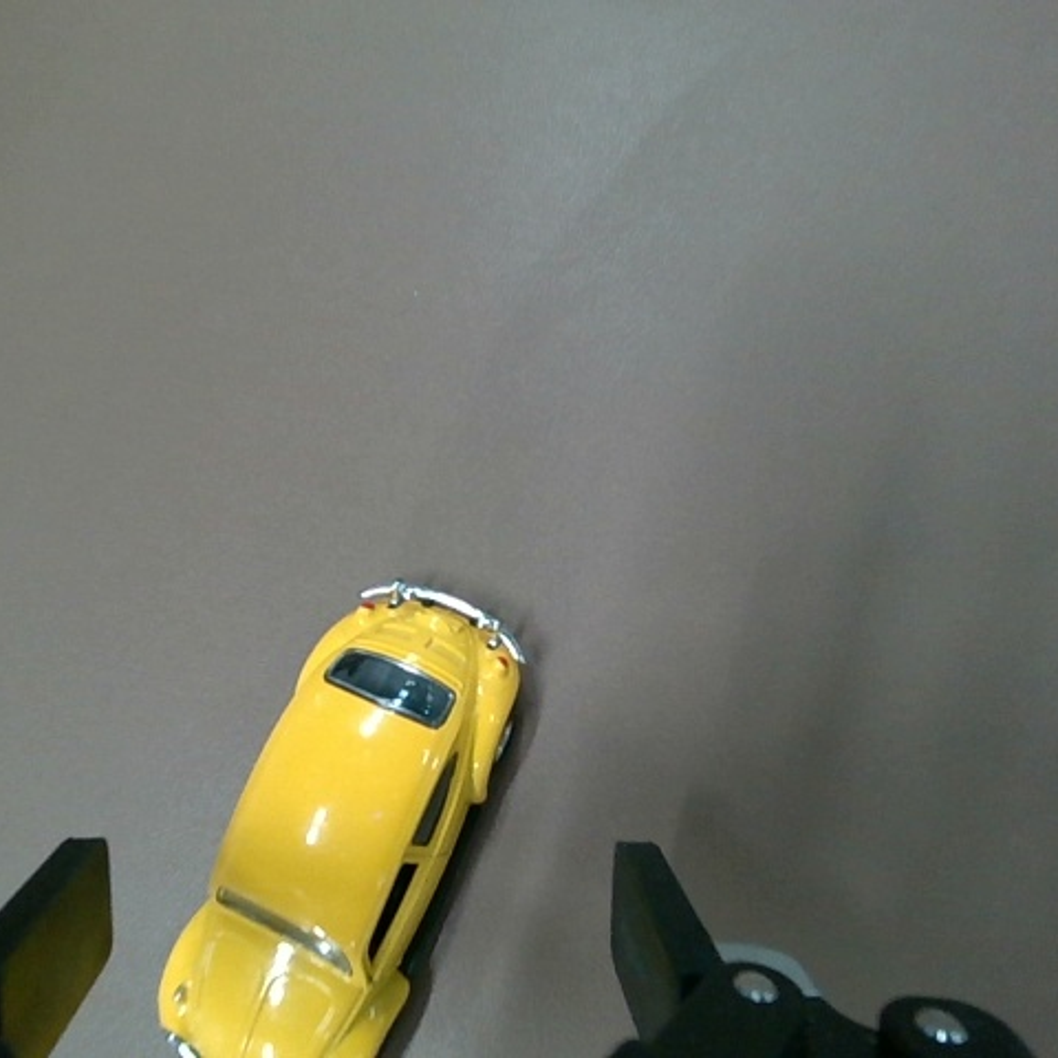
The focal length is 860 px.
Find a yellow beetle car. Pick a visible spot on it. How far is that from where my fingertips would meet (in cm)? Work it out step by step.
Where the fingertips would meet: at (365, 861), depth ≈ 16.4 cm
Yellow beetle car: at (391, 737), depth ≈ 16.2 cm
Forward = object depth − fingertip depth = 16.2 − 16.4 = -0.2 cm
Right of the fingertips ≈ 0.5 cm
Down from the fingertips ≈ -2.5 cm
Distance = √(forward² + right² + down²) = √((-0.2)² + 0.5² + (-2.5)²) = 2.6 cm
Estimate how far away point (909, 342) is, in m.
0.195
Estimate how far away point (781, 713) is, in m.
0.180
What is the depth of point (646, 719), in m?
0.185
